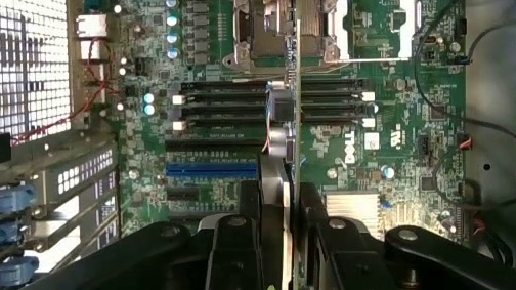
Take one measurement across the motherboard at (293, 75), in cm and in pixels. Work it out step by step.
Actual size ≈ 28.9 cm
Endpoints: (106, 75), (464, 75)
Size in pixels = 464 − 106 = 358 px
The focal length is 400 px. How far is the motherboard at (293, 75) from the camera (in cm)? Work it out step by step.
Depth = focal length × actual size / size in pixels = 400 × 28.9 / 358 = 32.3 cm
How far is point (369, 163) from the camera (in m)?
0.325
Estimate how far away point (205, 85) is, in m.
0.328
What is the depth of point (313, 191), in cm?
14.0
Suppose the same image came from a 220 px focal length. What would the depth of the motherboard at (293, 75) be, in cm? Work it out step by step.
Depth = focal length × actual size / size in pixels = 220 × 28.9 / 358 = 17.8 cm
